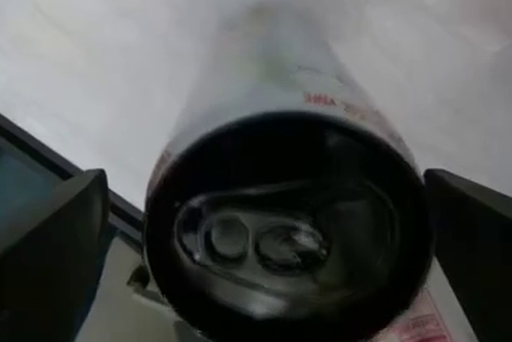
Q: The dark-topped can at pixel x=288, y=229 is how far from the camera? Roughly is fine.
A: 9 cm.
